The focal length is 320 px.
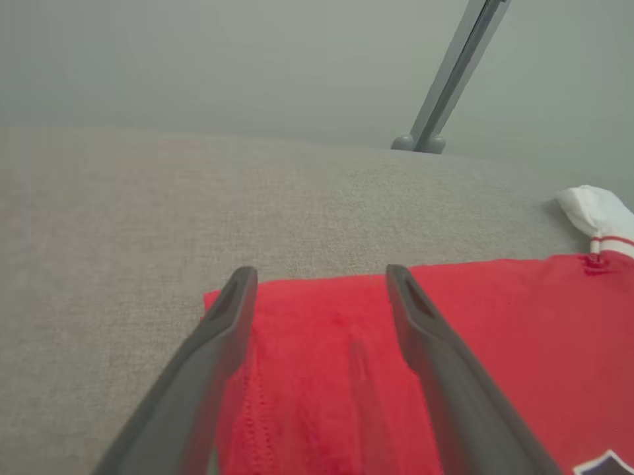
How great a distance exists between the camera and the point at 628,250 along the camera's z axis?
0.22 m

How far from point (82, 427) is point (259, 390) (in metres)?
0.06

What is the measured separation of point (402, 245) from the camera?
20.6cm

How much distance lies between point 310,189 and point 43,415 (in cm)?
18.1

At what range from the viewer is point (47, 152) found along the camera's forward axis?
0.21 metres

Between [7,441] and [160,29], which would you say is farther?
[160,29]

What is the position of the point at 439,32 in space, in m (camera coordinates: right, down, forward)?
(0.185, -0.309, 0.487)

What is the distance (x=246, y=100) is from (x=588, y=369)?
20.13 inches

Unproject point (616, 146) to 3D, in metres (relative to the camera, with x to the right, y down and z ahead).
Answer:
(0.698, -0.215, 0.714)

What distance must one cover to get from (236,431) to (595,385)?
0.17 metres

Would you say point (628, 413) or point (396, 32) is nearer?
point (628, 413)

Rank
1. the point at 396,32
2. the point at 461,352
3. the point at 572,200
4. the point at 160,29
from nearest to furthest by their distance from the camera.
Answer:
the point at 461,352 → the point at 572,200 → the point at 160,29 → the point at 396,32

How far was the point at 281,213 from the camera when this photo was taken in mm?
207

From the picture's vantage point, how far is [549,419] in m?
0.14

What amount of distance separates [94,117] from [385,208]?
1.542 feet

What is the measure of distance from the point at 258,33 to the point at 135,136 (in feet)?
0.96

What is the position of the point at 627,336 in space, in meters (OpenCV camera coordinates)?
(0.184, 0.059, 0.176)

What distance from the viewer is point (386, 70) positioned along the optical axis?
1.680 ft

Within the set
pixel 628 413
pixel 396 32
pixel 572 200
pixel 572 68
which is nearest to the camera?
pixel 628 413

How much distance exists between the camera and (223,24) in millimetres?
427

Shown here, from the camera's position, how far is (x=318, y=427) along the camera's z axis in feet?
0.38

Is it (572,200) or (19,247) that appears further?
(572,200)

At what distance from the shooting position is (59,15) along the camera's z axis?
383mm
